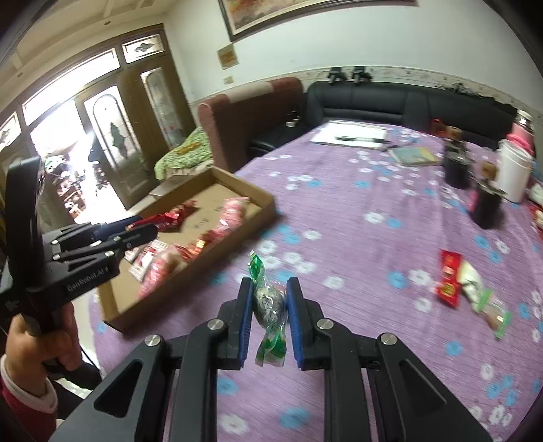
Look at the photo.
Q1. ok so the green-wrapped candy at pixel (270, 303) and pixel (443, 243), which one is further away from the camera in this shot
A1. pixel (443, 243)

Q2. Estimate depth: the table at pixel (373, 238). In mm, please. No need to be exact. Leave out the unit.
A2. 245

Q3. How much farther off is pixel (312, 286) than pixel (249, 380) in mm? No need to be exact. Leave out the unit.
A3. 66

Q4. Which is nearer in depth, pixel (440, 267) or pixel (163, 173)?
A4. pixel (440, 267)

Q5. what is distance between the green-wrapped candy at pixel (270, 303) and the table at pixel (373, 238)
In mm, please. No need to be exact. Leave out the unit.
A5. 198

